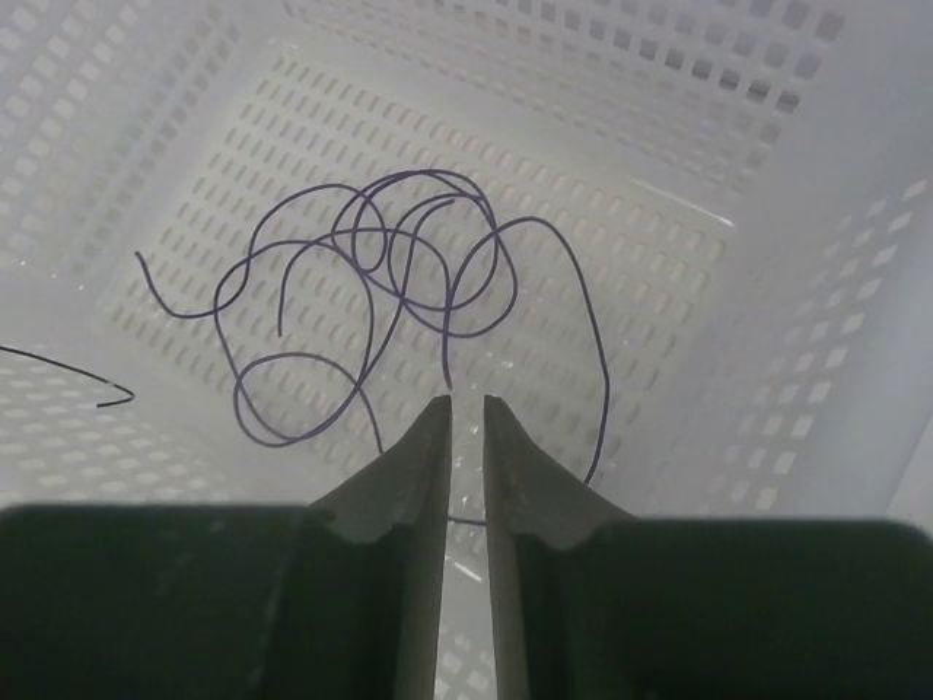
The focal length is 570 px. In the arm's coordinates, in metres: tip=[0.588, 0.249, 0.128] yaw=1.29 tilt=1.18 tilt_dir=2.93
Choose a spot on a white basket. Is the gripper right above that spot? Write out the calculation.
White basket: pixel (726, 153)
Going straight down, the gripper lands at: (505, 463)
Gap right in the picture: about 0.103 m
Gap up in the picture: about 0.131 m
Picture right, in the arm's axes = (cos(yaw), sin(yaw)) = (cos(1.29), sin(1.29)) = (0.277, 0.961)
Picture up, in the arm's axes = (-sin(yaw), cos(yaw)) = (-0.961, 0.277)
Move = gap right * picture right + gap up * picture up = 0.103 * (0.277, 0.961) + 0.131 * (-0.961, 0.277) = (-0.097, 0.135) m
Goal = tip + move = (0.588, 0.249) + (-0.097, 0.135) = (0.491, 0.384) m
Length of the move = sqrt((-0.097)^2 + 0.135^2) = 0.166 m
Lined up (within 0.02 m)? 0.166 >= 0.02, so no
